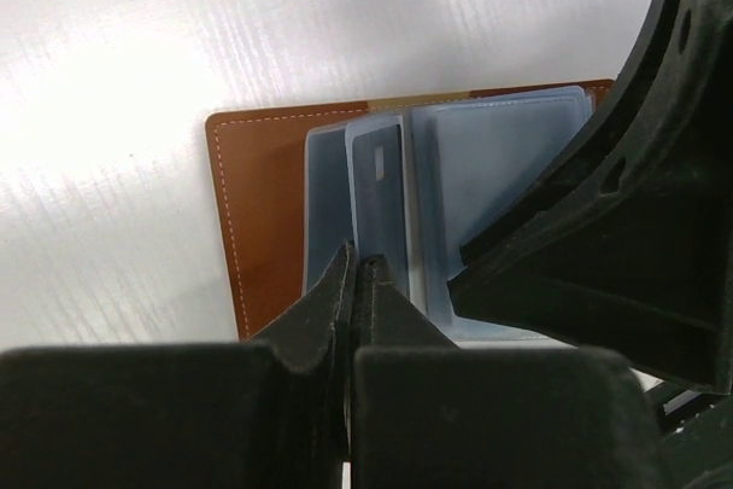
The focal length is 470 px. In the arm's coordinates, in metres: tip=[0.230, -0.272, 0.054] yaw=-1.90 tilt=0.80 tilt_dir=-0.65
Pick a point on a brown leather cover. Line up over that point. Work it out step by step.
Brown leather cover: pixel (256, 145)
Where the gripper would land: (342, 240)
Error right in the image ≈ -0.031 m
Error up in the image ≈ 0.038 m
Image right, in the arm's axes = (cos(yaw), sin(yaw)) = (cos(-1.90), sin(-1.90)) = (-0.323, -0.946)
Image up, in the arm's axes = (-sin(yaw), cos(yaw)) = (0.946, -0.323)
Move = error right × image right + error up × image up = -0.031 × (-0.323, -0.946) + 0.038 × (0.946, -0.323) = (0.046, 0.017) m
New position = tip + move = (0.230, -0.272) + (0.046, 0.017) = (0.276, -0.255) m
Distance to move = √(0.046² + 0.017²) = 0.049 m
Lined up before the move (within 0.02 m)? 0.049 ≥ 0.02, so no
